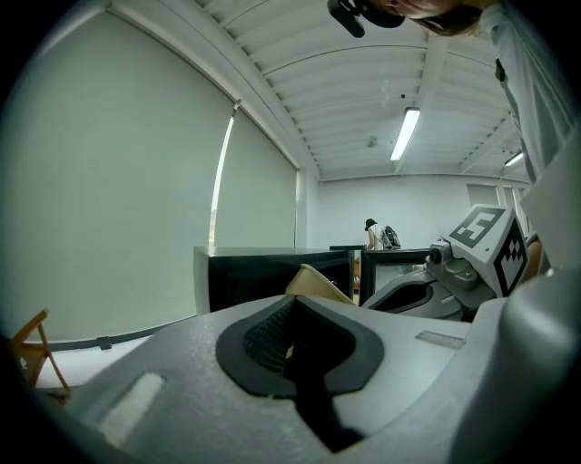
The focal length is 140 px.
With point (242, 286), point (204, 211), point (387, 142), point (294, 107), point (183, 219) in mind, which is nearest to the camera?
point (242, 286)

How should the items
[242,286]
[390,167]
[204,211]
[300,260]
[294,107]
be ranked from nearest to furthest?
1. [242,286]
2. [300,260]
3. [204,211]
4. [294,107]
5. [390,167]

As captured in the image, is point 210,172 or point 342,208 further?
point 342,208

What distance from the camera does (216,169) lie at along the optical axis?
40.08 inches

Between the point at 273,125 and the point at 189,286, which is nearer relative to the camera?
the point at 189,286

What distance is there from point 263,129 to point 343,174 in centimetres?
218.5

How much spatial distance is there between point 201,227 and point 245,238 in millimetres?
507

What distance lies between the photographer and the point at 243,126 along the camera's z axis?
124.9 centimetres

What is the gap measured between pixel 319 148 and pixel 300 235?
1706mm

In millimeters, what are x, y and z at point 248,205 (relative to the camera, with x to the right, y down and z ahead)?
(-460, -264, 1396)

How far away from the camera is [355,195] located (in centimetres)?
299.9

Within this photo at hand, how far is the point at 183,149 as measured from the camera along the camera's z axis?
2.406ft

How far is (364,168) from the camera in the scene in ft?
9.275

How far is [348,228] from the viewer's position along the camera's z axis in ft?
9.877

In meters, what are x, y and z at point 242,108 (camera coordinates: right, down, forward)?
(-0.544, -1.359, 1.174)

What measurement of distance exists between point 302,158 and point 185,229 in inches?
87.06

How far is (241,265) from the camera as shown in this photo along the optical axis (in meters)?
0.162

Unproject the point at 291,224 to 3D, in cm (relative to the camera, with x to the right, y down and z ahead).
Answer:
(0.0, -10.3, 238.7)

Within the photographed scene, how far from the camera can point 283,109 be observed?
1484mm

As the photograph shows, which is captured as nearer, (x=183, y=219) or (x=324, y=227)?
(x=183, y=219)

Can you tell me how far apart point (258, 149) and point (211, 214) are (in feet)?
3.365

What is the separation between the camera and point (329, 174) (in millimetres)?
3149

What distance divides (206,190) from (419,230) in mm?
3816
